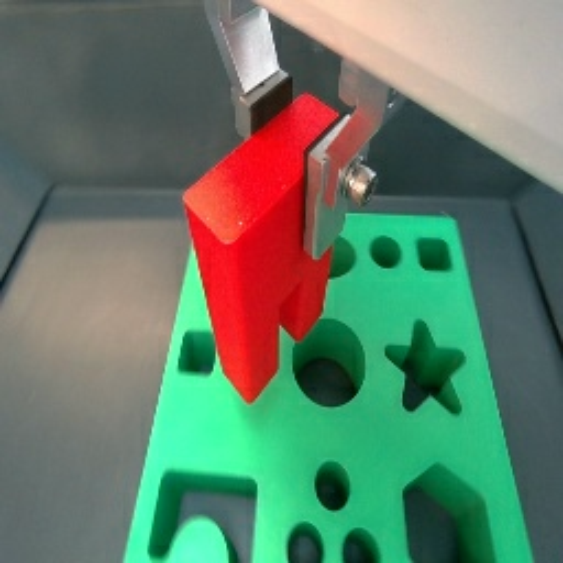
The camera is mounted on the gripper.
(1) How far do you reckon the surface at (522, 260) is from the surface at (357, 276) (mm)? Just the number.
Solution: 190
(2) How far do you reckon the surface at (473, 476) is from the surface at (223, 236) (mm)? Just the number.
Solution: 198
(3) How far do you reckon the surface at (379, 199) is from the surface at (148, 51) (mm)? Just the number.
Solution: 261
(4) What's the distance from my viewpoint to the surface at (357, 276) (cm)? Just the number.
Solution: 27.9
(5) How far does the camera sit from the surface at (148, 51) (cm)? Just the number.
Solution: 31.6
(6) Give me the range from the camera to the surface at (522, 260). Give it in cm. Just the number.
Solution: 33.9
